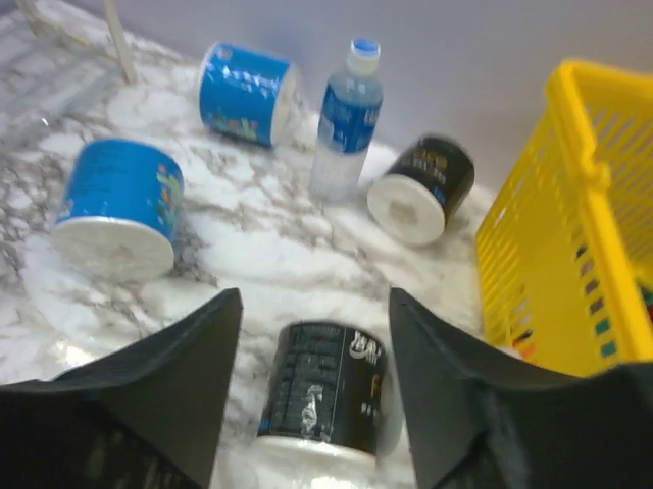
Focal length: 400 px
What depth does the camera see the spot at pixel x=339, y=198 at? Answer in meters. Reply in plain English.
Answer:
Seen from the camera, the spot at pixel x=339, y=198 lies at a depth of 0.529 m.
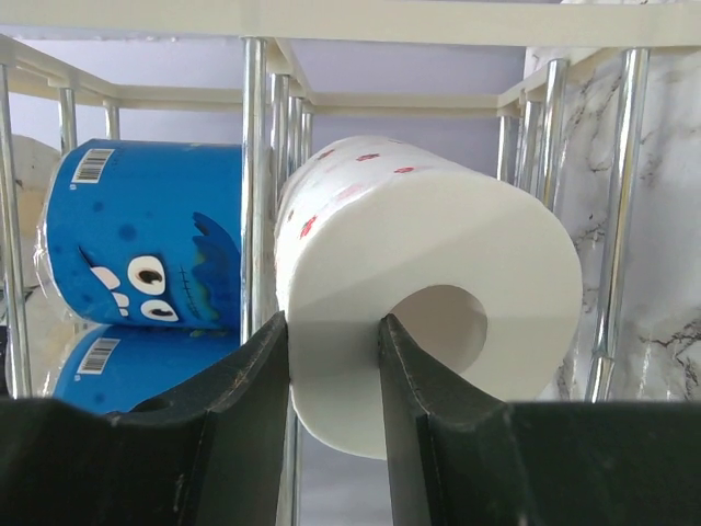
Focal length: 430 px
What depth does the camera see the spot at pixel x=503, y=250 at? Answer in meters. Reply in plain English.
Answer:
Seen from the camera, the spot at pixel x=503, y=250 lies at a depth of 0.130 m.
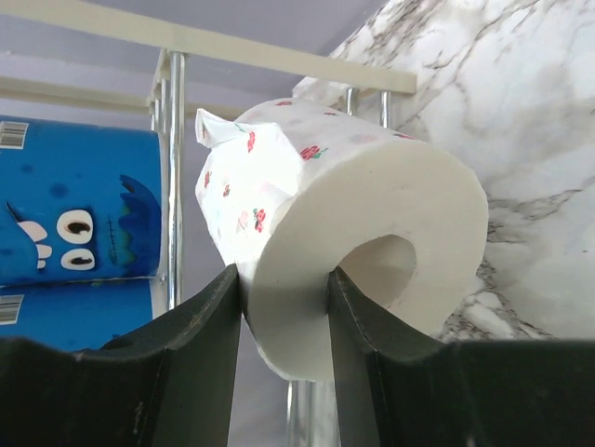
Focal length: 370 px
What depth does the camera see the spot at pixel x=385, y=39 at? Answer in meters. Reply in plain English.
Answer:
Seen from the camera, the spot at pixel x=385, y=39 lies at a depth of 0.337 m.
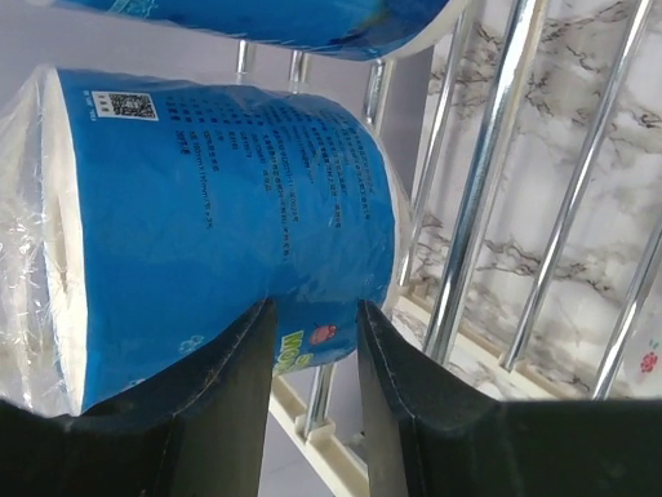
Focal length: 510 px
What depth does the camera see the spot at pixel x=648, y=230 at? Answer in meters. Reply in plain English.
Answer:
Seen from the camera, the spot at pixel x=648, y=230 lies at a depth of 0.290 m.
